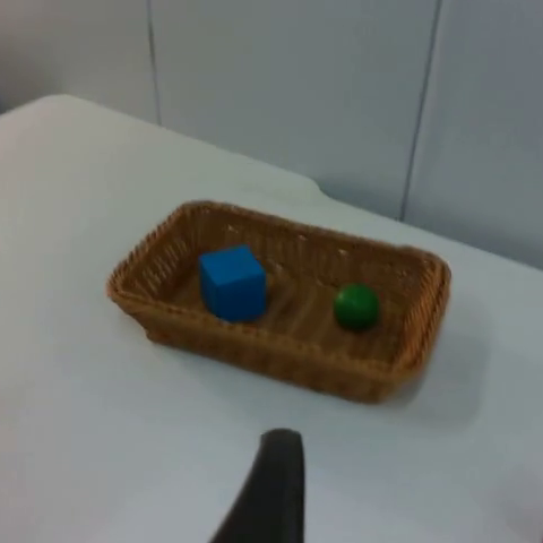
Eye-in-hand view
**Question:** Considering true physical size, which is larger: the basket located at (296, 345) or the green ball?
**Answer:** The basket

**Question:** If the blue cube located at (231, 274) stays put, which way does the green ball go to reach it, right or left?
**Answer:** Left

